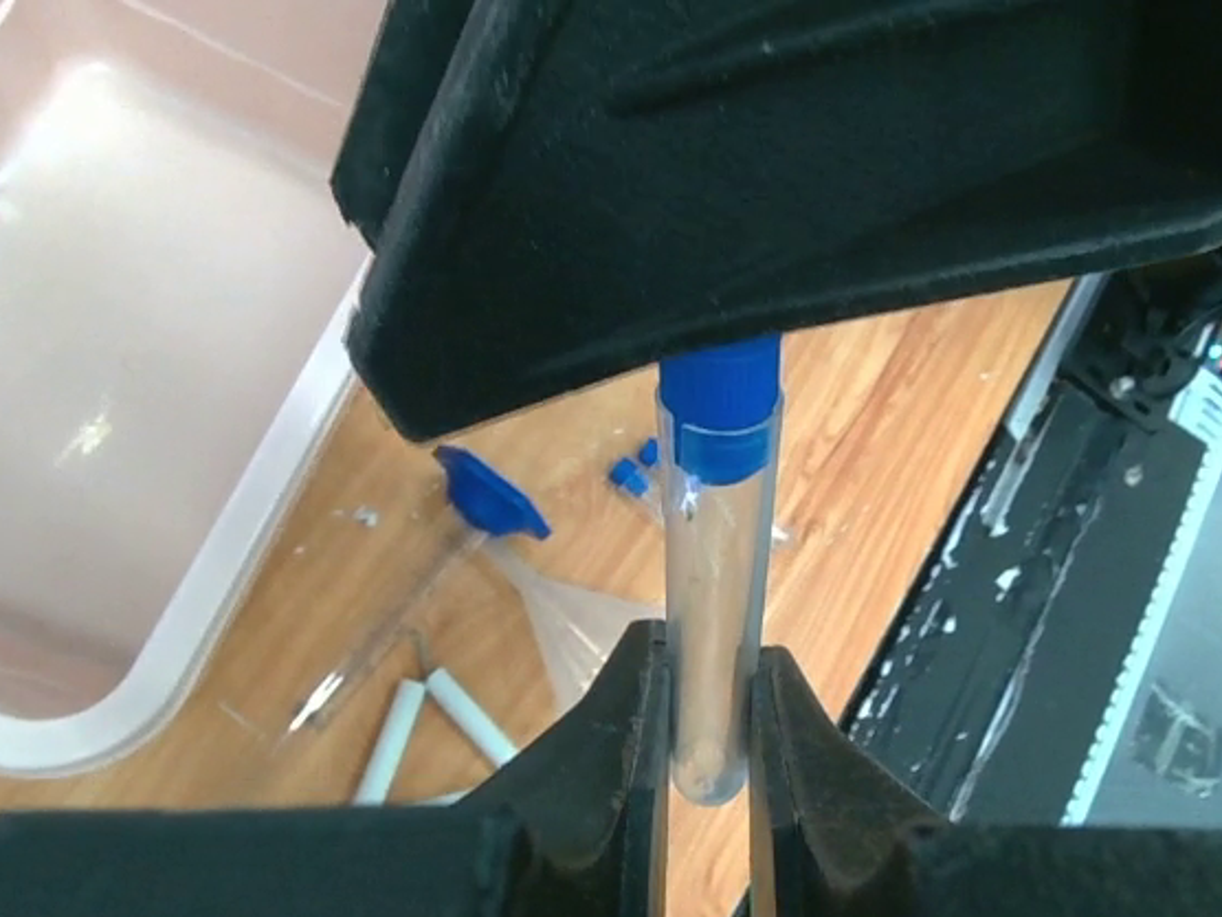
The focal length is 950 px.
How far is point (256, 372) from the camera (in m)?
0.40
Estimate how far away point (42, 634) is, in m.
0.35
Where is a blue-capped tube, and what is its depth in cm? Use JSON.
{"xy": [717, 394], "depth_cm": 9.4}
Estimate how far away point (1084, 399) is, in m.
0.54
